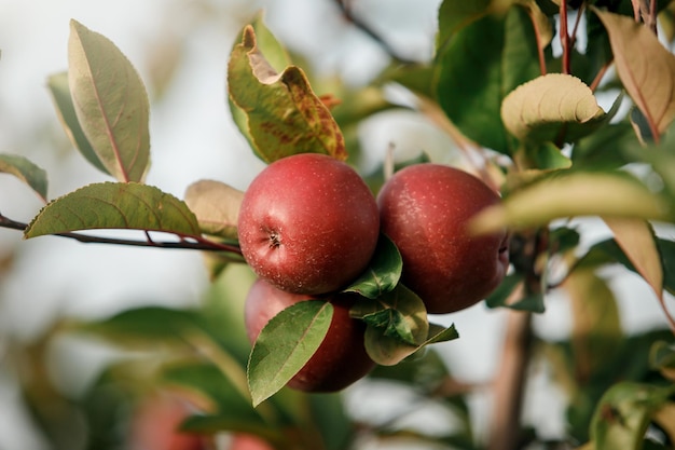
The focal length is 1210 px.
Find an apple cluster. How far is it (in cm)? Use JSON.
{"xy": [342, 240], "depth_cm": 57.9}
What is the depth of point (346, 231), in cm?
58.0
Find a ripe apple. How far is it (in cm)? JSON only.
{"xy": [442, 235], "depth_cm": 60.3}
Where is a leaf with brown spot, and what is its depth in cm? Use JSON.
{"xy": [279, 106], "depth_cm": 61.7}
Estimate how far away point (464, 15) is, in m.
0.682
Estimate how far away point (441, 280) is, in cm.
60.4
